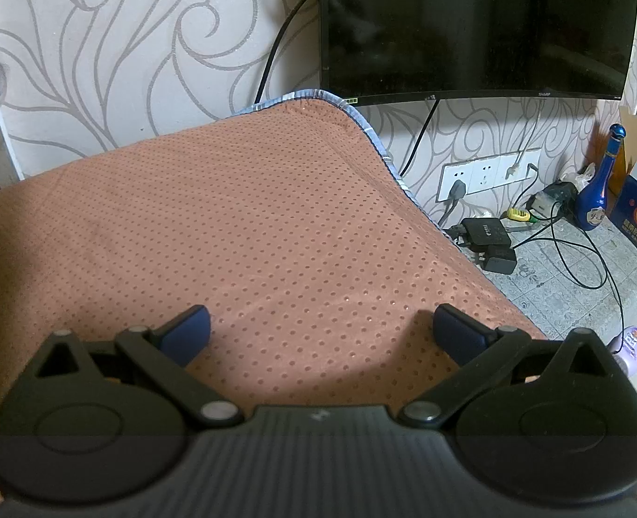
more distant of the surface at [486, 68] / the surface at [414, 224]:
surface at [486, 68]
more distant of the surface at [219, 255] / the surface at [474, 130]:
surface at [474, 130]
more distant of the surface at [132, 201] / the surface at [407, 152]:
surface at [407, 152]
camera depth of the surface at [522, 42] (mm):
418
